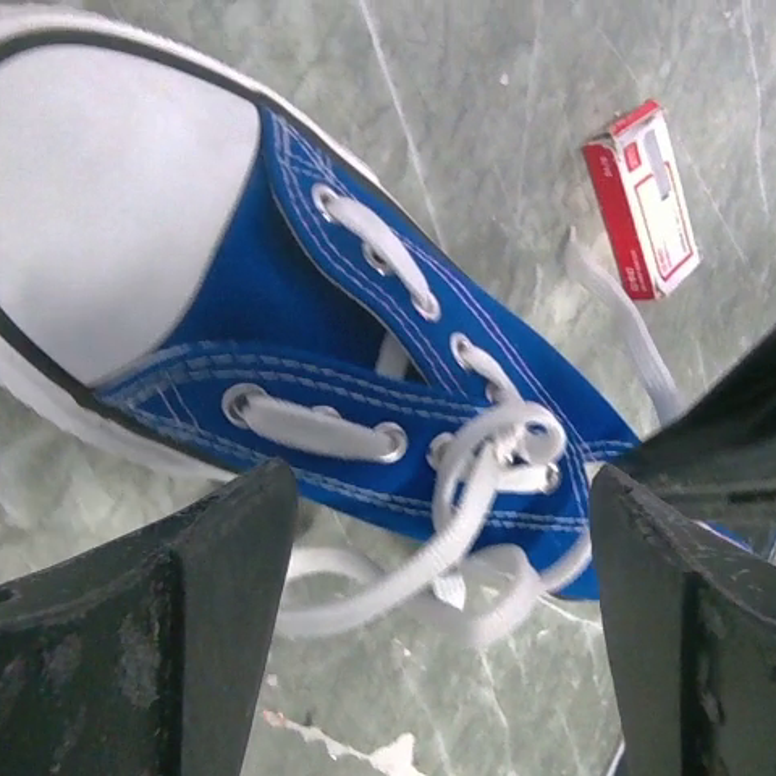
[INFO] object length the small red-and-white packet seen at <642, 198>: 7.2 centimetres
[INFO] straight-line distance the small red-and-white packet seen at <642, 198> to the white toe cap seen at <60, 210>: 21.4 centimetres
[INFO] the white toe cap seen at <60, 210> depth value: 12.0 centimetres
